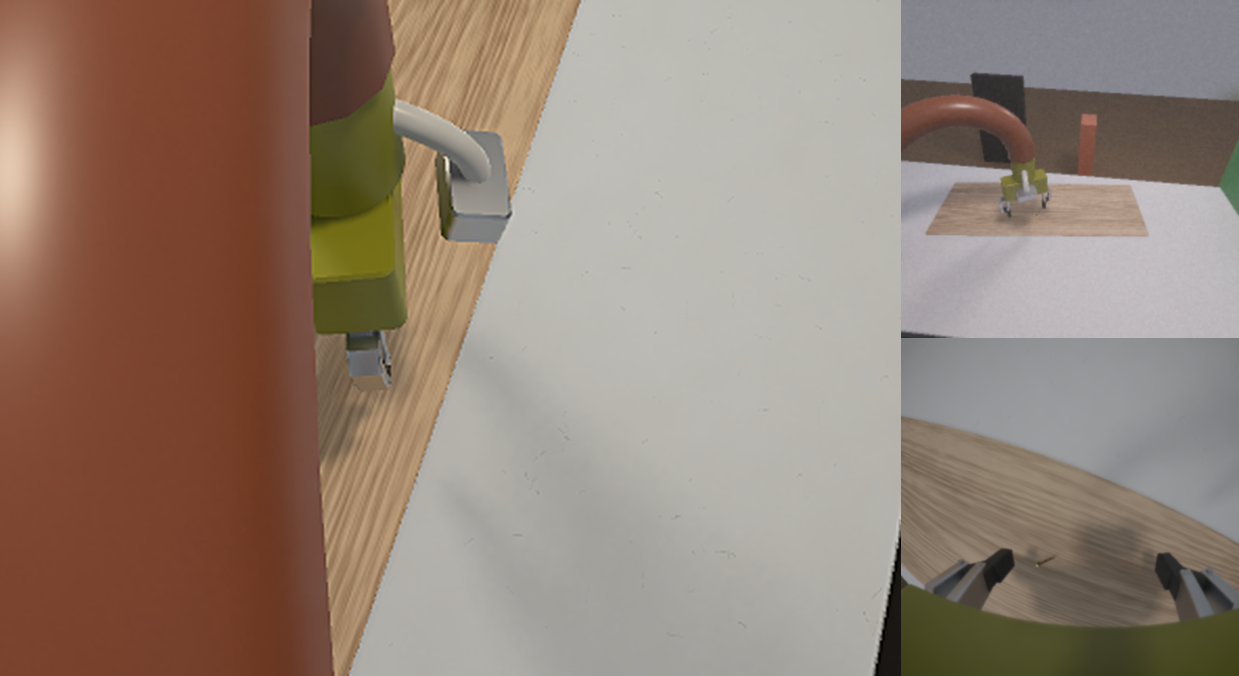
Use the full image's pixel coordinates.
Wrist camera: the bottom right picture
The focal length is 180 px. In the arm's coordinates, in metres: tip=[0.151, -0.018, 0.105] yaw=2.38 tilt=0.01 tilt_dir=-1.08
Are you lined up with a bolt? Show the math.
Bolt: at (1044, 561)
Spot straight below the gripper: (1087, 535)
Gap right in the image: about -0.043 m
Gap up in the image: about -0.027 m
Image right, in the arm's axes = (cos(yaw), sin(yaw)) = (cos(2.38), sin(2.38)) = (-0.724, 0.690)
Image up, in the arm's axes = (-sin(yaw), cos(yaw)) = (-0.690, -0.724)
Move = gap right * image right + gap up * image up = -0.043 * (-0.724, 0.690) + (-0.027) * (-0.690, -0.724) = (0.050, -0.010) m
New position = tip + move = (0.151, -0.018) + (0.050, -0.010) = (0.201, -0.028) m
Distance to move = sqrt(0.050^2 + (-0.010)^2) = 0.051 m
Lined up (within 0.02 m)? 0.051 >= 0.02, so no
